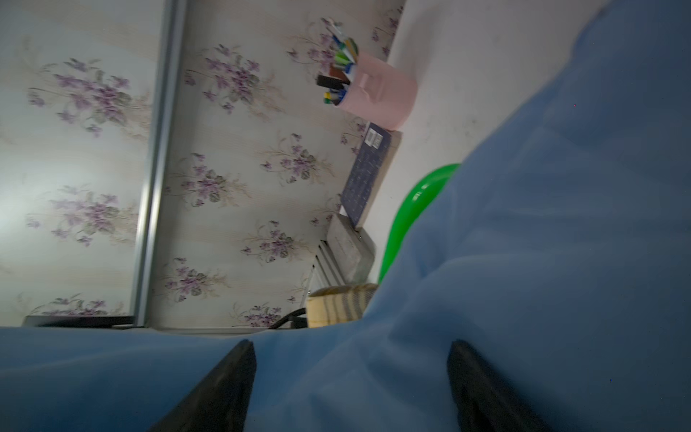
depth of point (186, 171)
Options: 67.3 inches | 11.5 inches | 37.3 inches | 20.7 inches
20.7 inches

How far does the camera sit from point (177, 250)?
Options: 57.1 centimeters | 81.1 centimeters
57.1 centimeters

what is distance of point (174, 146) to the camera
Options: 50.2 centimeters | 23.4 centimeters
50.2 centimeters

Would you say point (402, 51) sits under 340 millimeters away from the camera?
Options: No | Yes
No

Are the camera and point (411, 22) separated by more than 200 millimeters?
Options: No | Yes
Yes

